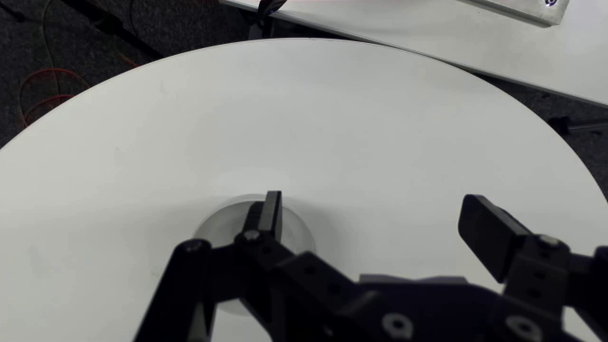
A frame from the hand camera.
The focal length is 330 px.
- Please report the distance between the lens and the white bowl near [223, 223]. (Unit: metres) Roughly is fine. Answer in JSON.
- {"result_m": 0.36}
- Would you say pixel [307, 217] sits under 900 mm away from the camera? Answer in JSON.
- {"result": true}
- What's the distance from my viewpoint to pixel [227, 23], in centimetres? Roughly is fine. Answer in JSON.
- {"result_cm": 107}
